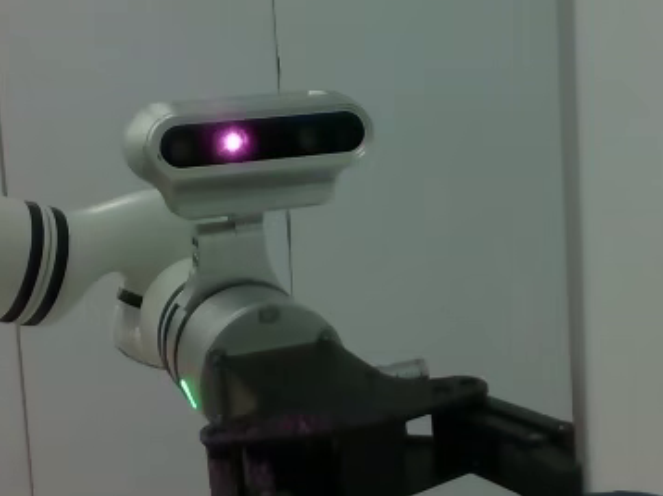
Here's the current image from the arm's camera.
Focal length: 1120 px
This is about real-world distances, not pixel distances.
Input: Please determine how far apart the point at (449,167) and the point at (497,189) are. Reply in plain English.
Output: I get 0.2 feet.
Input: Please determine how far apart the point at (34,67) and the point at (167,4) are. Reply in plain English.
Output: I get 0.5 feet.
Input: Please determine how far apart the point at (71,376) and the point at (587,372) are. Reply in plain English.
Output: I get 2.0 feet.
